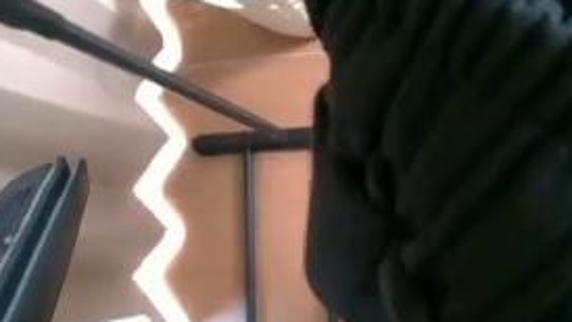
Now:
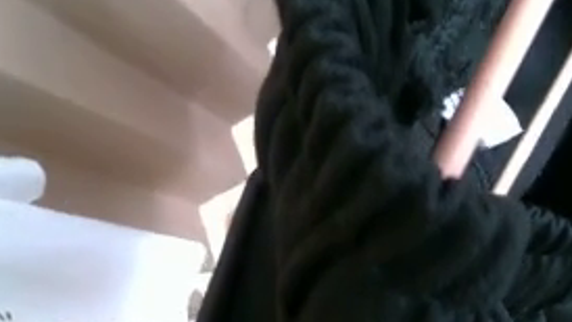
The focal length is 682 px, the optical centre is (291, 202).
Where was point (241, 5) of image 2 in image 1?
[97, 77]
